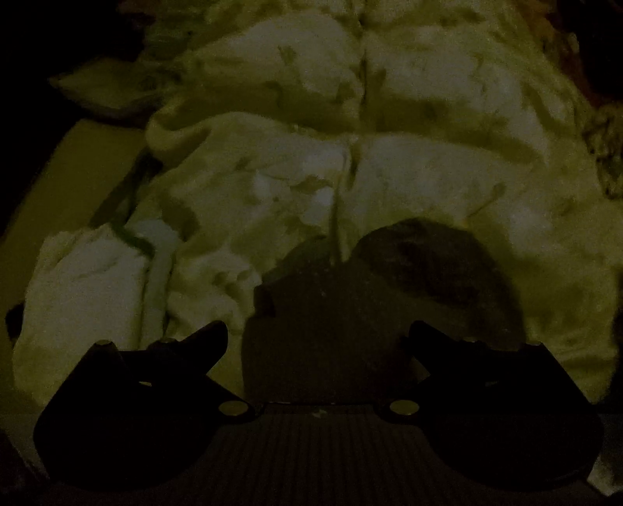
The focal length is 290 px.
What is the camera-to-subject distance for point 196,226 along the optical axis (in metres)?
0.274

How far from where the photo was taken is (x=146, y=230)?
0.263m

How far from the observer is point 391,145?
10.15 inches

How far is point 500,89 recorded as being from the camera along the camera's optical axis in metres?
0.259

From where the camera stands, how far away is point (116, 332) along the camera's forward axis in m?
0.212

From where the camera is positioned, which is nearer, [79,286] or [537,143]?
[79,286]

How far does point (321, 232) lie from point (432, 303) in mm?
116

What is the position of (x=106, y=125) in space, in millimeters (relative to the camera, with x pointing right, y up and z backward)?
(-475, 303, -473)

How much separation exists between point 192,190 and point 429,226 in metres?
0.229

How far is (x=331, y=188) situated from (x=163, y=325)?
0.209 metres

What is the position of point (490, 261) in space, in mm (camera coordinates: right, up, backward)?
(122, -1, -182)

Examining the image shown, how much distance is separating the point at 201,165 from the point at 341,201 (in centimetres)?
15.7

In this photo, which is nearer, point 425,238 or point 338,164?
point 425,238

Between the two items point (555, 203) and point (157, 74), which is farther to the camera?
point (157, 74)

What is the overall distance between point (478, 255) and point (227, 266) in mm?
215

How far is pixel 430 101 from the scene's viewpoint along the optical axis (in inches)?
10.72

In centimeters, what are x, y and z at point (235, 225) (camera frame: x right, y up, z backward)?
(-8.2, 3.5, -27.7)

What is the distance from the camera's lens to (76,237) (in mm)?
238

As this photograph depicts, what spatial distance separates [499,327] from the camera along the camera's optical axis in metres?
0.156

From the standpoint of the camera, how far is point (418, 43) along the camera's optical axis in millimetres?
280

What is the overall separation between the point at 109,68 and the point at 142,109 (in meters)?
0.236

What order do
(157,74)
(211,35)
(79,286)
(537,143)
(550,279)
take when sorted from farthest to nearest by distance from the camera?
(157,74) → (211,35) → (537,143) → (79,286) → (550,279)

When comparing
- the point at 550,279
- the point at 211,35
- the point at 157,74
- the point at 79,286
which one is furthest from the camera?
the point at 157,74
